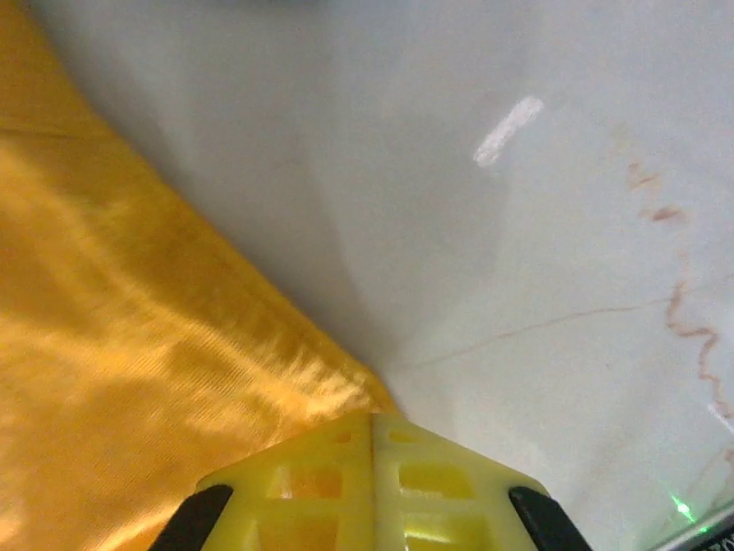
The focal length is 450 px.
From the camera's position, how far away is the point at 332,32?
0.210 feet

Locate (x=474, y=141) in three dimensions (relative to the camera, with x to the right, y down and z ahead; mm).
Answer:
(18, -22, 75)

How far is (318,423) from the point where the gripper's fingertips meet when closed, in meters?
0.014

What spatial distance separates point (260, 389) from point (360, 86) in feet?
0.206

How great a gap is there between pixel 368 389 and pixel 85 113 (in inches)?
2.84

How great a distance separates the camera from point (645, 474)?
0.433ft

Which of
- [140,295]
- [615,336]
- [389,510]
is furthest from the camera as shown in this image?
[615,336]

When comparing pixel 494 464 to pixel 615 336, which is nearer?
pixel 494 464

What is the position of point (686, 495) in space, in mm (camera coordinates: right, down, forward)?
(101, 69, 140)

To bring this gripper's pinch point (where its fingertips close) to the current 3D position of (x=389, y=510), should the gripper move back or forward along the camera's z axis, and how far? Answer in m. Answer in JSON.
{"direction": "back", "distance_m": 0.035}

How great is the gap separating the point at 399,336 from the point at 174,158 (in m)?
0.054

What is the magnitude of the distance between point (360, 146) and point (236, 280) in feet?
0.108

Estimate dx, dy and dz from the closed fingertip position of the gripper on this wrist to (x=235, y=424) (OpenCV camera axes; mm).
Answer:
(-30, -1, 6)

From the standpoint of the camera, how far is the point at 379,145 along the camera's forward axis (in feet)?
0.240

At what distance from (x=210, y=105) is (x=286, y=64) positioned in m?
0.013

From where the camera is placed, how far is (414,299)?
9.0cm

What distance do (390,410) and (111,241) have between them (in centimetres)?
6.7

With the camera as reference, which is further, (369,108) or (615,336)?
(615,336)

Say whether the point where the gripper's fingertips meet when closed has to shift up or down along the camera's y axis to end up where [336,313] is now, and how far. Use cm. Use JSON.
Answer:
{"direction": "up", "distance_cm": 2.6}

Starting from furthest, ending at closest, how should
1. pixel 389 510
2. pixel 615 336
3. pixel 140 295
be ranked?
pixel 615 336 → pixel 140 295 → pixel 389 510

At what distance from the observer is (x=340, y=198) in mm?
77

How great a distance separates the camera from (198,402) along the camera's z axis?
9.6cm

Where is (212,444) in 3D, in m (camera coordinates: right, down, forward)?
(-0.035, 0.039, 0.103)

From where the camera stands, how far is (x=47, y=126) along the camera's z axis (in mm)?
65

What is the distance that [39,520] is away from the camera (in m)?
0.107

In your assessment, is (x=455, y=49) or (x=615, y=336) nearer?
(x=455, y=49)

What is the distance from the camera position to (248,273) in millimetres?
82
